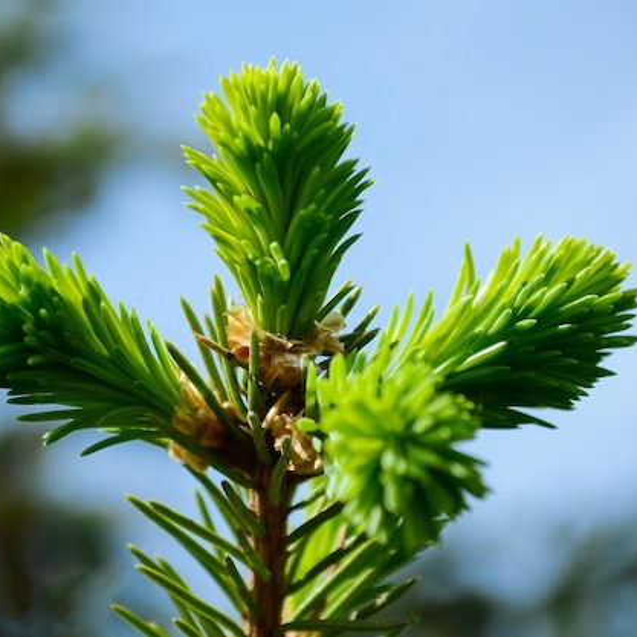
So how long's the conifer sprig at (277, 193) in centimeters? Roughly is fine. Leave out the unit. Answer: 4
what depth is the conifer sprig at (277, 193) at
In centimeters, please. Roughly is fine. Leave out the unit. Answer: 21
The conifer sprig at (277, 193) less wide than 1.5 cm? (Y/N) Answer: N
